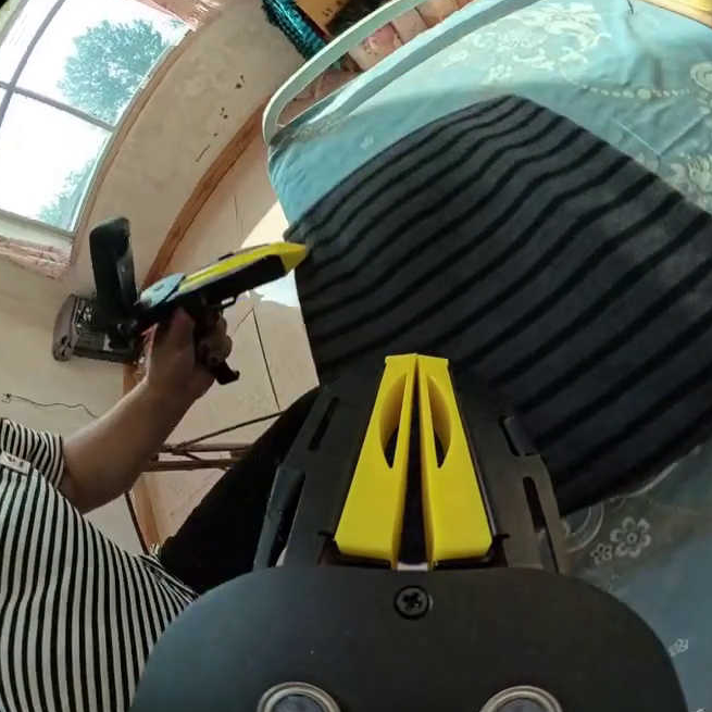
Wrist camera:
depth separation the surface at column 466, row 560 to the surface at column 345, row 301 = 20.7 cm
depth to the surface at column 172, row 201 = 208.5 cm
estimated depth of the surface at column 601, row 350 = 15.8 cm
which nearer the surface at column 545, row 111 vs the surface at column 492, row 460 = The surface at column 492, row 460
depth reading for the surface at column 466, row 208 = 21.3 cm
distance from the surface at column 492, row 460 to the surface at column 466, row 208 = 21.0 cm
